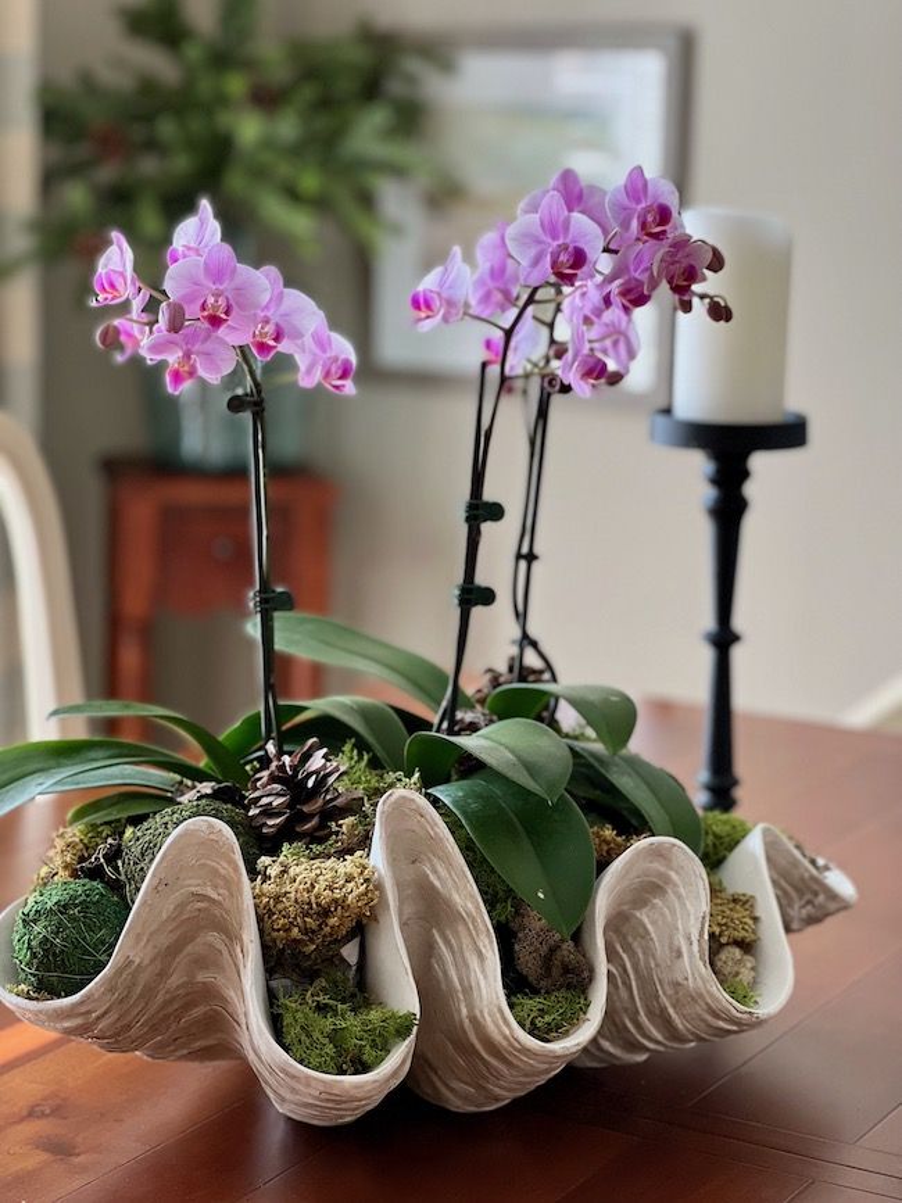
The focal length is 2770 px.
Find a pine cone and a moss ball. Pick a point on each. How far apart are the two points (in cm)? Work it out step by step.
Pine cone: at (300, 794), depth ≈ 160.1 cm
Moss ball: at (167, 824), depth ≈ 159.1 cm
Difference across the image ≈ 7.8 cm
Depth difference = 160.1 - 159.1 = 1.0 cm
Distance = √(difference across the image² + depth difference²) = √(7.8² + 1.0²) = 7.9 cm
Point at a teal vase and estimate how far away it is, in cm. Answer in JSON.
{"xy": [219, 429], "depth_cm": 391.5}
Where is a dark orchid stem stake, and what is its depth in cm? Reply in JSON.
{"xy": [261, 555], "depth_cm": 167.4}
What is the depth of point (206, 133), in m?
3.75
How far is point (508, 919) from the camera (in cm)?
160.8
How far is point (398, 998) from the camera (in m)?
1.54
